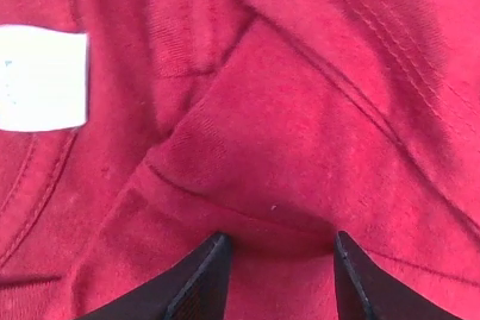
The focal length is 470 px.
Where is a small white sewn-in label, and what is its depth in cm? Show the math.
Position in the image: (37, 62)
Edge pixels: (38, 27), (38, 131)
Span in the image = 131 − 27 = 104 px
Actual span ≈ 2.9 cm
Distance from the camera = focal length × actual span / span in the image = 470 × 2.9 / 104 = 13.1 cm
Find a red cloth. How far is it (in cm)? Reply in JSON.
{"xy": [431, 74], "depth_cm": 14.3}
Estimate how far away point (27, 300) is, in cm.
14.8
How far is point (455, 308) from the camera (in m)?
0.173
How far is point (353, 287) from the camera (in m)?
0.100
